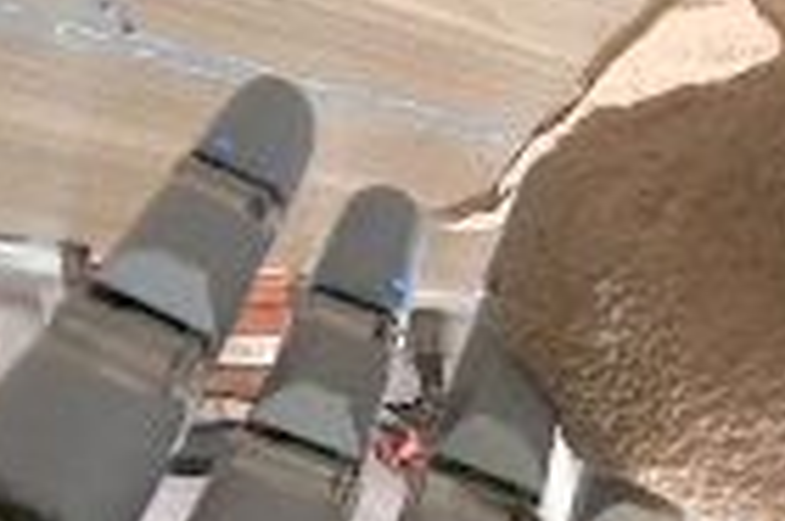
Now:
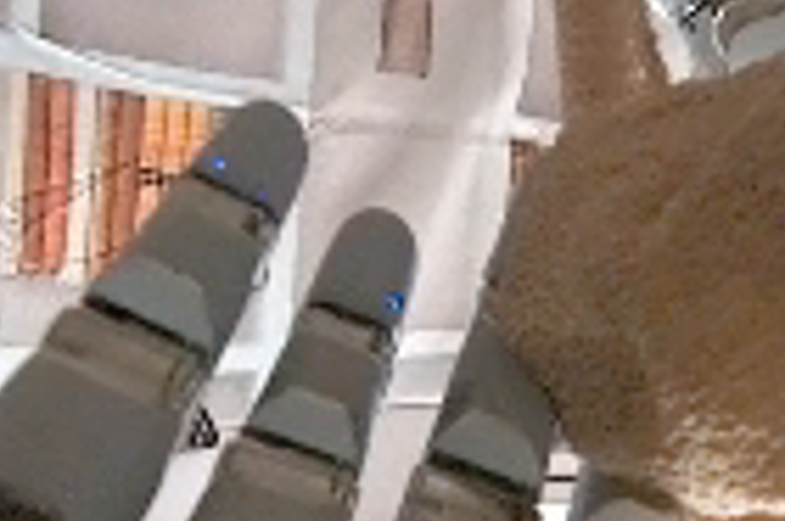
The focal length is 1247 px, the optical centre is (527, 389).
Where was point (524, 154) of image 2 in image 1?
out of view
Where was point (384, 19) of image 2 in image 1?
hidden
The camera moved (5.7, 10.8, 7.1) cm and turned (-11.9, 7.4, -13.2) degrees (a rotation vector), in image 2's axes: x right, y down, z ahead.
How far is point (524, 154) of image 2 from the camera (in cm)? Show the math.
Same point in image 1: out of view, so can't triangulate
Estimated depth ≈ 97.0 cm
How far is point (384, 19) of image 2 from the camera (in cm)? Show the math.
Same point in image 1: hidden, so can't triangulate
Estimated depth ≈ 84.1 cm
